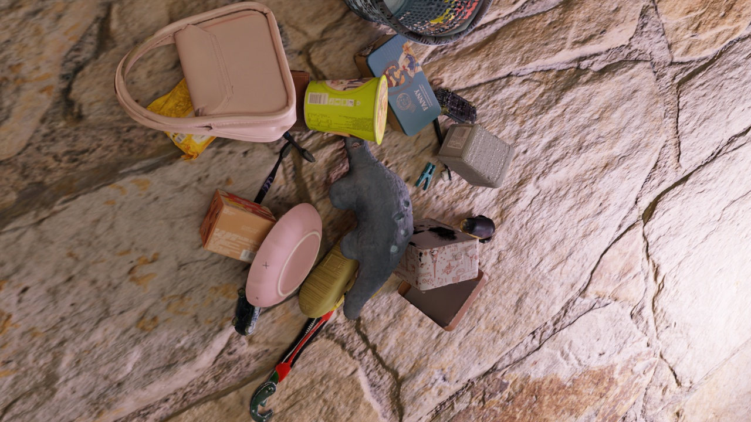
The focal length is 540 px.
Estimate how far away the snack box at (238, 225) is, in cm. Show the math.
Opposite edges: (205, 216), (264, 239)
True span: about 10.2 cm
Apparent span = sqrt((264 - 205)^2 + (239 - 216)^2) = 63 px
Distance from the camera = focal length * true span / apparent span = 540 * 10.2 / 63 = 87.4 cm
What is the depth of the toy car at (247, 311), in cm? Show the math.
Opposite edges: (244, 288), (235, 331)
True span: about 7.7 cm
Apparent span = sqrt((244 - 235)^2 + (331 - 288)^2) = 44 px
Distance from the camera = focal length * true span / apparent span = 540 * 7.7 / 44 = 94.5 cm
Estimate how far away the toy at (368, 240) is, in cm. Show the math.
Opposite edges: (344, 137), (365, 303)
True span: about 28.9 cm
Apparent span = sqrt((365 - 344)^2 + (303 - 137)^2) = 167 px
Distance from the camera = focal length * true span / apparent span = 540 * 28.9 / 167 = 93.4 cm
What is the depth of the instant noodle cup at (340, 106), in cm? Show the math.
Opposite edges: (303, 108), (387, 108)
True span: about 13.7 cm
Apparent span = 387 - 303 = 84 px
Distance from the camera = focal length * true span / apparent span = 540 * 13.7 / 84 = 88.1 cm
